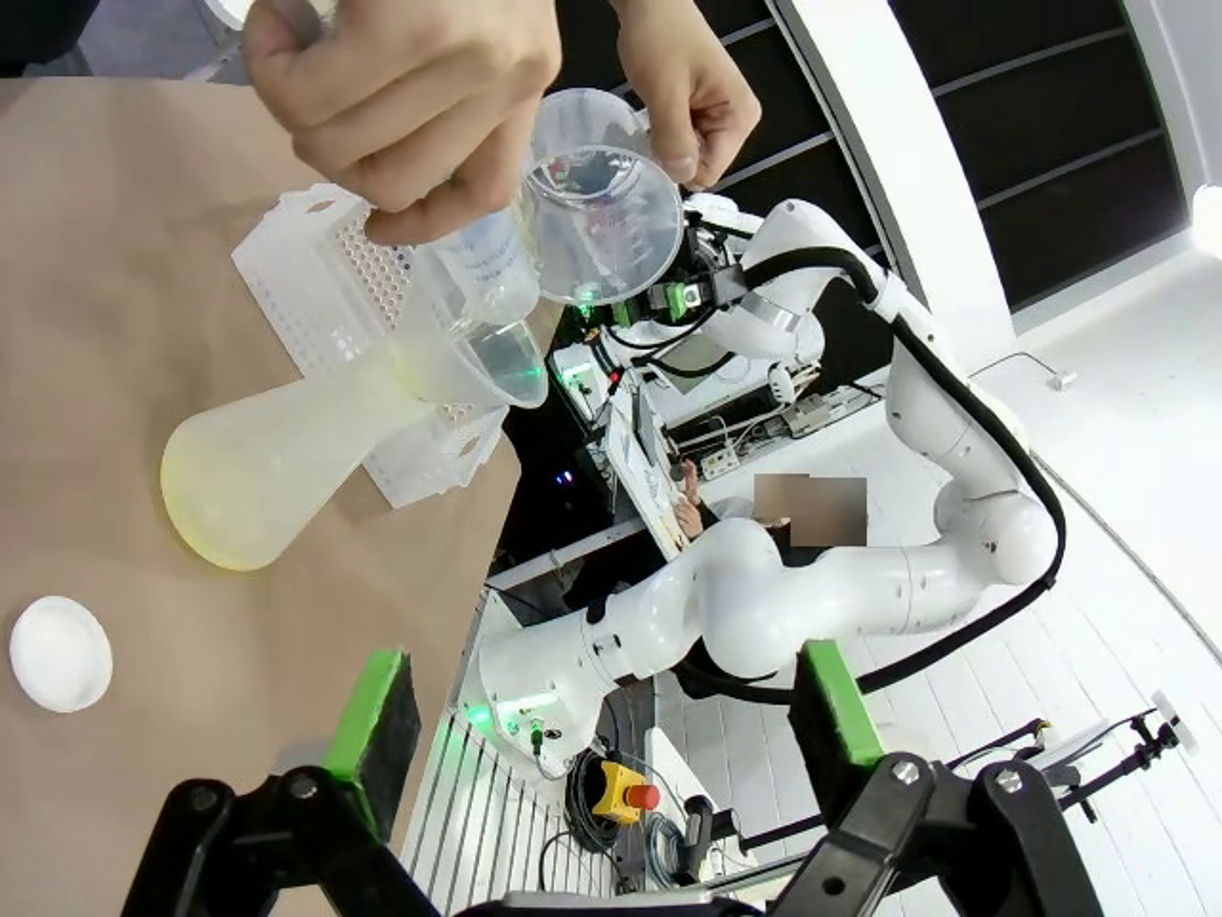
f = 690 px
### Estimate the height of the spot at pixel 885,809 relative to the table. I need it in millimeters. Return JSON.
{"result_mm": 308}

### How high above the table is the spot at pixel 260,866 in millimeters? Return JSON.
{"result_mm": 219}

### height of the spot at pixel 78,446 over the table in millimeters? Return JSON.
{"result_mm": 0}

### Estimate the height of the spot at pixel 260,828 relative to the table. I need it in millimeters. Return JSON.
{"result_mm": 223}

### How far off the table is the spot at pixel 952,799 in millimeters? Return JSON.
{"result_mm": 318}

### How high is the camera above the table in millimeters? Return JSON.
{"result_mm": 312}

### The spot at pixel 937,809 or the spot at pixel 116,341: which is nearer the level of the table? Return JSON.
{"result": "spot at pixel 116,341"}

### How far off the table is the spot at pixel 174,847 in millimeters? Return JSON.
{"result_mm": 217}

